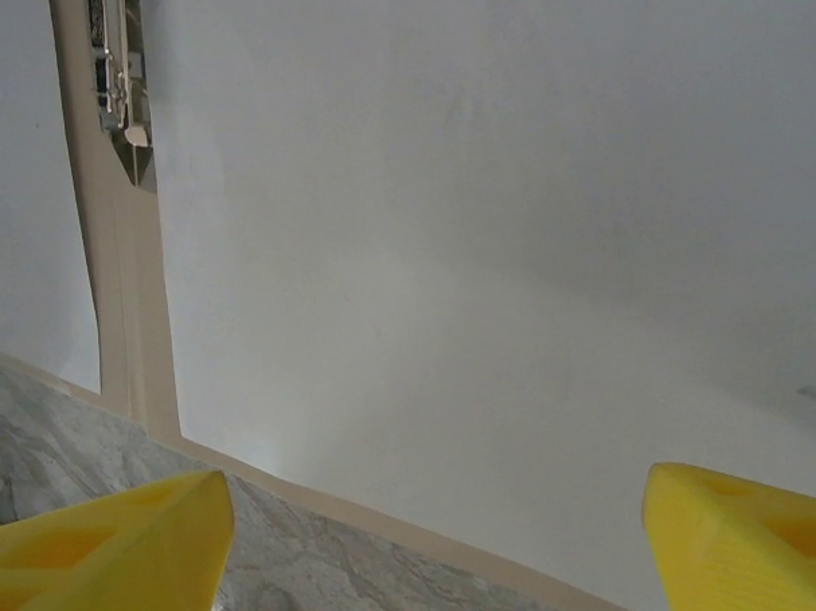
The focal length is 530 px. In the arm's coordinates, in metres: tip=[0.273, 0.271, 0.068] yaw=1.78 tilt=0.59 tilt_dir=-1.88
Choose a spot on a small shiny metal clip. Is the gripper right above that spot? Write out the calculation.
Small shiny metal clip: at (114, 35)
Spot straight below the gripper: (534, 401)
Gap right in the image ≈ -0.157 m
Gap up in the image ≈ 0.115 m
Image right, in the arm's axes = (cos(yaw), sin(yaw)) = (cos(1.78), sin(1.78)) = (-0.208, 0.978)
Image up, in the arm's axes = (-sin(yaw), cos(yaw)) = (-0.978, -0.208)
Move = gap right × image right + gap up × image up = -0.157 × (-0.208, 0.978) + 0.115 × (-0.978, -0.208) = (-0.080, -0.177) m
Goal = tip + move = (0.273, 0.271) + (-0.080, -0.177) = (0.193, 0.094) m
Distance to move = √((-0.080)² + (-0.177)²) = 0.194 m
Lined up (within 0.02 m)? 0.194 ≥ 0.02, so no
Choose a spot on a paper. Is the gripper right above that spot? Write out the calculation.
Paper: at (49, 331)
Spot straight below the gripper: (534, 401)
Gap right in the image ≈ -0.245 m
Gap up in the image ≈ -0.005 m (measured parallel to the ground, though from here the point appears above the landing spot)
Image right, in the arm's axes = (cos(yaw), sin(yaw)) = (cos(1.78), sin(1.78)) = (-0.208, 0.978)
Image up, in the arm's axes = (-sin(yaw), cos(yaw)) = (-0.978, -0.208)
Move = gap right × image right + gap up × image up = -0.245 × (-0.208, 0.978) + (-0.005) × (-0.978, -0.208) = (0.056, -0.239) m
Goal = tip + move = (0.273, 0.271) + (0.056, -0.239) = (0.329, 0.032) m
Distance to move = √(0.056² + (-0.239)²) = 0.245 m
Lined up (within 0.02 m)? 0.245 ≥ 0.02, so no
